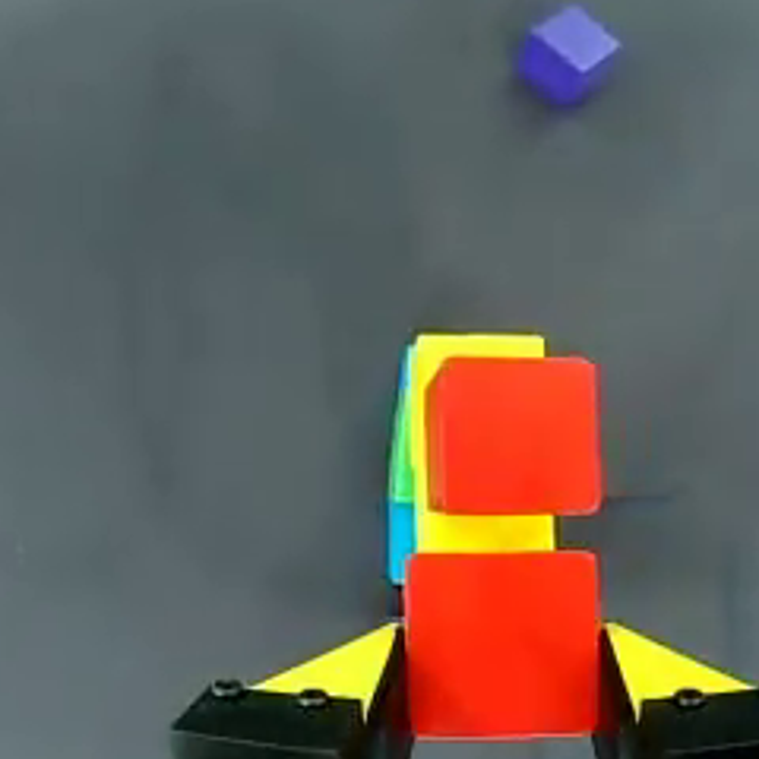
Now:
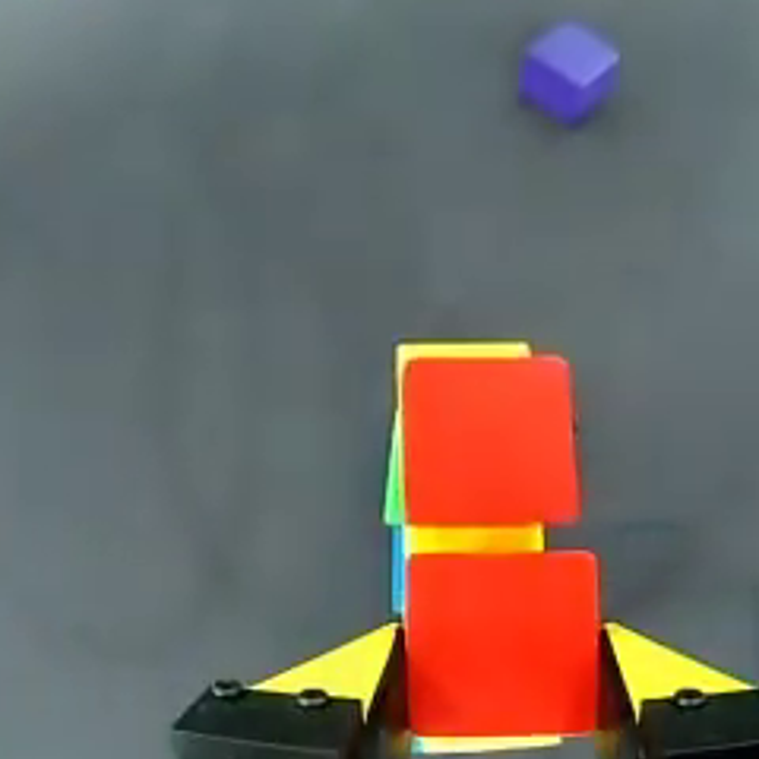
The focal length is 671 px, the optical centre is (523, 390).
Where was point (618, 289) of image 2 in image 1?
[610, 275]
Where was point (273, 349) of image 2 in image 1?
[271, 324]
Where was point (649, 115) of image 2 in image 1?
[645, 103]
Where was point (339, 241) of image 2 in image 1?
[338, 217]
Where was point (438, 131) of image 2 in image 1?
[437, 109]
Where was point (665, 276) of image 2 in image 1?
[655, 264]
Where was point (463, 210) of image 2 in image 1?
[461, 190]
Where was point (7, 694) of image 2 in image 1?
[0, 671]
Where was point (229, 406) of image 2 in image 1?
[226, 381]
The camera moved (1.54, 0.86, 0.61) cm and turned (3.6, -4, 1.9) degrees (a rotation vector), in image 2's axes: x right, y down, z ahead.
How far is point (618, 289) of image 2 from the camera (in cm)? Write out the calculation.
In image 1: (610, 275)
Lens distortion: small
Corrected for the turn = (610, 275) rotated by (-3.6, 4, -1.9) degrees = (654, 313)
Parallax in x = 654 − 618 = 36 px
Pixels from centre = 654 − 523 = 131 px
Depth = (focal length × move right − pixels from centre × move ahead) / parallax = (671 × 1.54 − 131 × 0.61) / 36 = (1033.34 − 79.91) / 36 = 953.43 / 36 = 26.5 cm
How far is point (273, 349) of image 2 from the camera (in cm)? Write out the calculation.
In image 1: (271, 324)
Lens distortion: too large to triangulate
Estimated depth ≈ 23.4 cm
